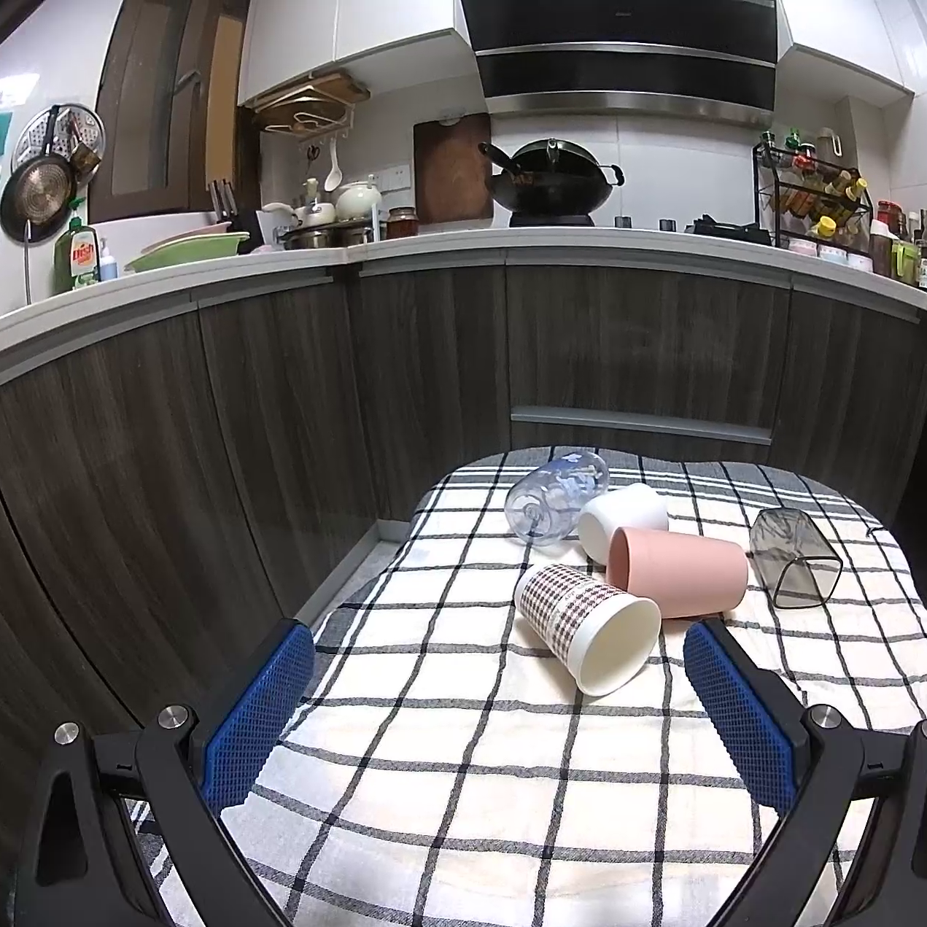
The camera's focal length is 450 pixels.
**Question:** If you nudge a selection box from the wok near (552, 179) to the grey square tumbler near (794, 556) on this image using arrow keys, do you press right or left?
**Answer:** Right

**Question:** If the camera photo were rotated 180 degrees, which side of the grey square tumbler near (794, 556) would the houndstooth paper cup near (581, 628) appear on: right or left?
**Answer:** Right

